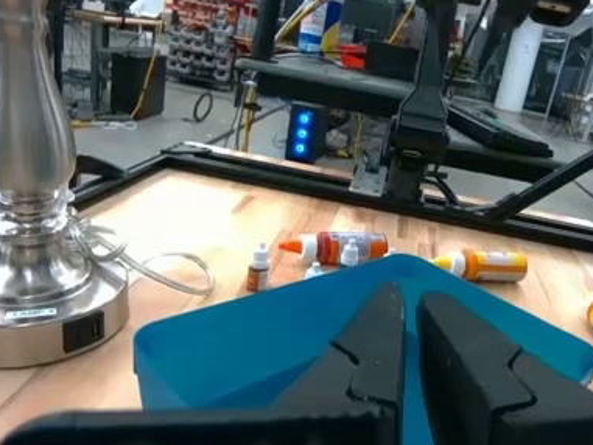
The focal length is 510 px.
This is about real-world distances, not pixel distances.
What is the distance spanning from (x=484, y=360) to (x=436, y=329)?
16mm

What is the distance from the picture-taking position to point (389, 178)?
837mm

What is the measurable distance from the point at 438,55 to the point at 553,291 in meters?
0.357

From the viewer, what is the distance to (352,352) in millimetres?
73

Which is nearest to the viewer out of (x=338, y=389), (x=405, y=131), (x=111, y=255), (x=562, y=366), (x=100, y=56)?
(x=338, y=389)

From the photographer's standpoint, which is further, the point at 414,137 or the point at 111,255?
the point at 414,137

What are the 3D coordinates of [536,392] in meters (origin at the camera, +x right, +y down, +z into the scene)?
(0.030, 0.021, 0.060)

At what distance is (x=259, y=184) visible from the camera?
2.868ft

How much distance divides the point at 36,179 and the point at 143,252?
23.0 cm

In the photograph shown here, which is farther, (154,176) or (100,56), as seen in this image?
(100,56)

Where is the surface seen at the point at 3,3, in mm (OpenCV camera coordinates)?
(-184, -139, 347)

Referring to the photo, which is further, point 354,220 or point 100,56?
point 100,56

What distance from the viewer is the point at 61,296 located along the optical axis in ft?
1.365

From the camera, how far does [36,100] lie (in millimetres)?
373

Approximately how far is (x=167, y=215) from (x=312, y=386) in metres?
0.670

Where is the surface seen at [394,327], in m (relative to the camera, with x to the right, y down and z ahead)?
(0.016, 0.017, 0.081)

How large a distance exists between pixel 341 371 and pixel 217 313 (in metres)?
0.287

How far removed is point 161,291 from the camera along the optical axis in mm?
524

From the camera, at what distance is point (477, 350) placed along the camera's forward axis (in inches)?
2.83

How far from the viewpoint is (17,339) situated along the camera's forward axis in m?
0.391

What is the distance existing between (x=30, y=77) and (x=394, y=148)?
509mm

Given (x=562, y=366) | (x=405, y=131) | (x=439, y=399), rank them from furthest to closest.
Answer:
(x=405, y=131) → (x=562, y=366) → (x=439, y=399)

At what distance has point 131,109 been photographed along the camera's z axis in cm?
429.7
